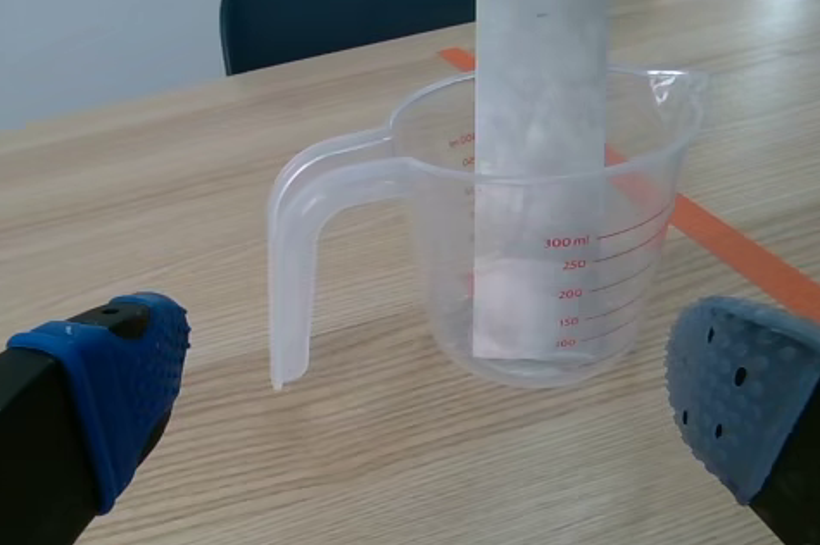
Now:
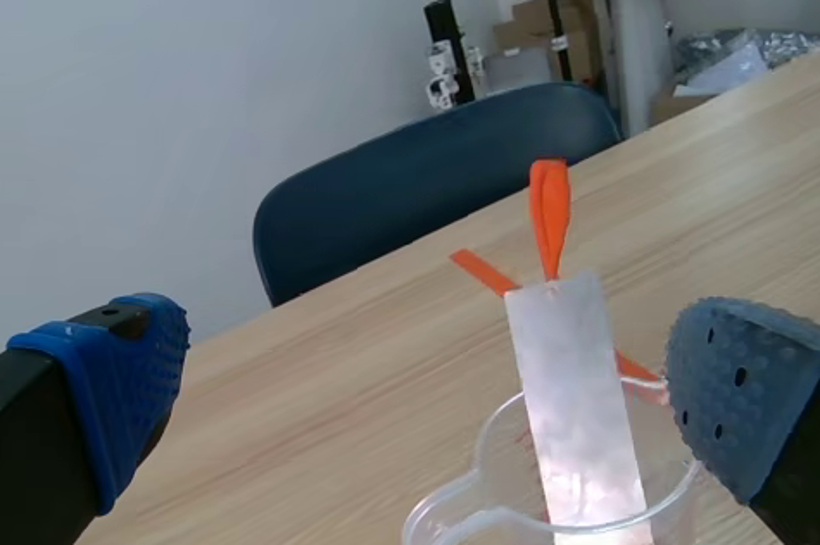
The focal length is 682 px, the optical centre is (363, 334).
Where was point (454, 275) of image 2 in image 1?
[437, 67]
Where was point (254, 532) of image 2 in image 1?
[124, 258]
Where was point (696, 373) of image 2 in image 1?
on the gripper
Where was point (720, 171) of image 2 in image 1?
[768, 12]
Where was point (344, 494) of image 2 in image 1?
[241, 235]
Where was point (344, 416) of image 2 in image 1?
[267, 170]
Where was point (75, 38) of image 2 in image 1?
out of view
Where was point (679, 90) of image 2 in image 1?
hidden
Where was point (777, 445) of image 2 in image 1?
on the gripper
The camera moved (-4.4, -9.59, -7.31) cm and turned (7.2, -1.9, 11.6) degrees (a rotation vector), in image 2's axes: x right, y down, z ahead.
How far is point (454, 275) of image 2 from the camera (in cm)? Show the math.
In image 1: (437, 67)
Lens distortion: small
Corrected for the turn = (437, 67) rotated by (-7.2, 1.9, -11.6) degrees = (412, 149)
Parallax in y = 149 - 275 = -126 px
Pixels from centre = 149 - 334 = -185 px
Depth = (focal length * move down - pixels from centre * move ahead) / parallax = (682 * (-9.59) - (-185) * (-7.31)) / (-126) = (-6540.38 - 1352.35) / (-126) = -7892.73 / (-126) = 62.6 cm
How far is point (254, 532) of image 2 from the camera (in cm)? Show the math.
In image 1: (124, 258)
Lens distortion: small
Corrected for the turn = (124, 258) rotated by (-7.2, 1.9, -11.6) degrees = (148, 390)
Parallax in y = 390 - 532 = -142 px
Pixels from centre = 390 - 334 = 56 px
Depth = (focal length * move down - pixels from centre * move ahead) / parallax = (682 * (-9.59) - 56 * (-7.31)) / (-142) = (-6540.38 - (-409.36)) / (-142) = -6131.02 / (-142) = 43.2 cm
